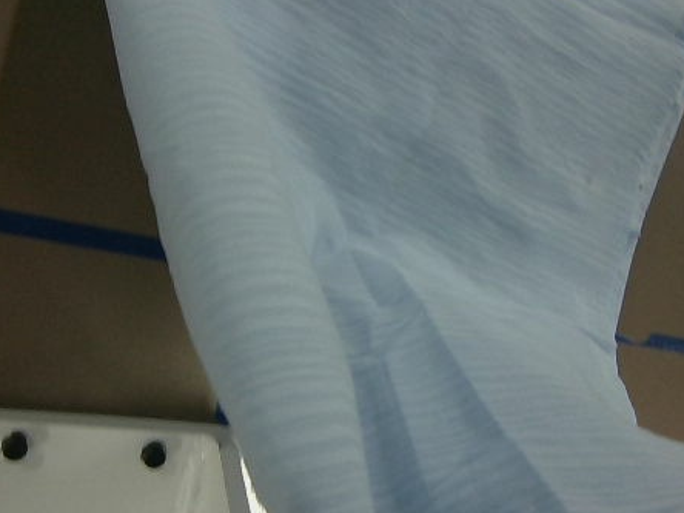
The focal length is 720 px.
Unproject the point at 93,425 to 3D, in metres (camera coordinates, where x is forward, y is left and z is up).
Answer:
(0.311, 0.108, -0.073)

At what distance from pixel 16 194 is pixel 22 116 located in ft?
0.106

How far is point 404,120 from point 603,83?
0.425 feet

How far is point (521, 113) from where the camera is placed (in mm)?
374

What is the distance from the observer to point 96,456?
31.1cm

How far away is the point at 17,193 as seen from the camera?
0.294 meters

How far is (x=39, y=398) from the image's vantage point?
309 millimetres

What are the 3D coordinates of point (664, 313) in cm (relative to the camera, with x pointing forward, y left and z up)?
(45.6, -20.3, -3.6)

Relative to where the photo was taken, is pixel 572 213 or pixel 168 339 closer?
pixel 168 339

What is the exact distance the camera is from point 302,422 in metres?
0.178

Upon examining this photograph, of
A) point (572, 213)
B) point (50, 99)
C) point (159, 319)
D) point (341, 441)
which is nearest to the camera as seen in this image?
point (341, 441)

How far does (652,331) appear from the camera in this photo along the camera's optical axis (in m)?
0.453

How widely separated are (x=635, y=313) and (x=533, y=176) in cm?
12.6

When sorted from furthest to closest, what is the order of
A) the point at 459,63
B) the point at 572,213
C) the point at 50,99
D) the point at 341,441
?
the point at 572,213 > the point at 459,63 > the point at 50,99 > the point at 341,441

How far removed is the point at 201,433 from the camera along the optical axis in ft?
1.079

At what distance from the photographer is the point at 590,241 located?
1.344ft

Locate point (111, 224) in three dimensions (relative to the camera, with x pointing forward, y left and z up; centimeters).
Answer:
(31.1, 10.1, 1.4)

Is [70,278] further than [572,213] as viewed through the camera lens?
No

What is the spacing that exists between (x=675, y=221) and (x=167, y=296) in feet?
1.023

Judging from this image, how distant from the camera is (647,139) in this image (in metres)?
0.418

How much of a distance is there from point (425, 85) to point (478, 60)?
34mm

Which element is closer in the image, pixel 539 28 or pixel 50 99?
pixel 50 99

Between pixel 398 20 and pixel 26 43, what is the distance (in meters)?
0.163
